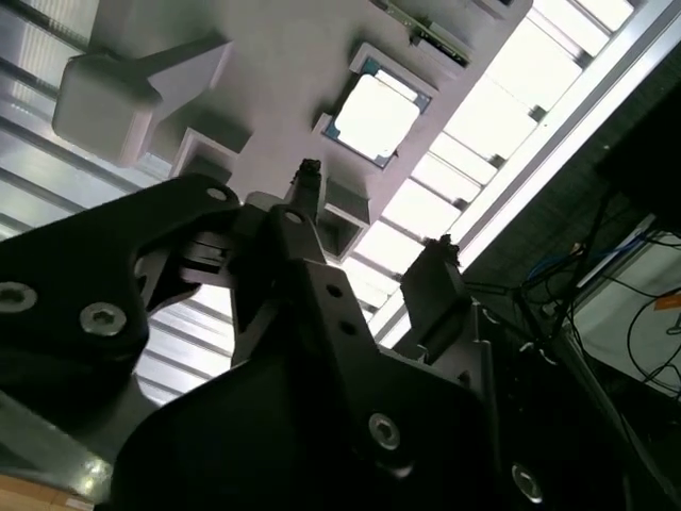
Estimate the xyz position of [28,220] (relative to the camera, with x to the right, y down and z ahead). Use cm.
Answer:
(-24.5, -2.6, 33.0)

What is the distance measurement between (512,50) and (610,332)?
1355mm

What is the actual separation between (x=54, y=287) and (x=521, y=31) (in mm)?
283

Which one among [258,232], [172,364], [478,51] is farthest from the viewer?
[172,364]

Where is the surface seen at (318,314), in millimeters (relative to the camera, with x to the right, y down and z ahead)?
(-4, 12, 80)

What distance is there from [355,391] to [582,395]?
6.5cm

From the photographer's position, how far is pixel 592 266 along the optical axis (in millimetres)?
1077

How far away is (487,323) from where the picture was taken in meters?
0.116

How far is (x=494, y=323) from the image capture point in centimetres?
11.8

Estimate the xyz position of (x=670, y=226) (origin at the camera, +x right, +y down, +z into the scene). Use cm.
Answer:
(72.5, -5.9, 91.0)

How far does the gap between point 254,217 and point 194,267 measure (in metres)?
0.021

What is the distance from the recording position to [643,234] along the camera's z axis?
989mm

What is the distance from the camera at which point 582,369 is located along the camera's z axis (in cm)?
108.4

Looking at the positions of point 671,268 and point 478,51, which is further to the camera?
point 671,268

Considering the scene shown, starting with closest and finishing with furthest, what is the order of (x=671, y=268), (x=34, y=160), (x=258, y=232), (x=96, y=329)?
1. (x=96, y=329)
2. (x=258, y=232)
3. (x=34, y=160)
4. (x=671, y=268)

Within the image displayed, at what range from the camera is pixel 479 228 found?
1.078ft

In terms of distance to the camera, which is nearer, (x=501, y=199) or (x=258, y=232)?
(x=258, y=232)

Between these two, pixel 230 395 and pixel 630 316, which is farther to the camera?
pixel 630 316

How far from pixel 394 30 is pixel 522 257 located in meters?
1.219

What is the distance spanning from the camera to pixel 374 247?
1.115 feet

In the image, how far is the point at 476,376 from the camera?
9.3cm

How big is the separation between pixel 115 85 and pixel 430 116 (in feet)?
0.641

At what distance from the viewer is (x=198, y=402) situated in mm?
62
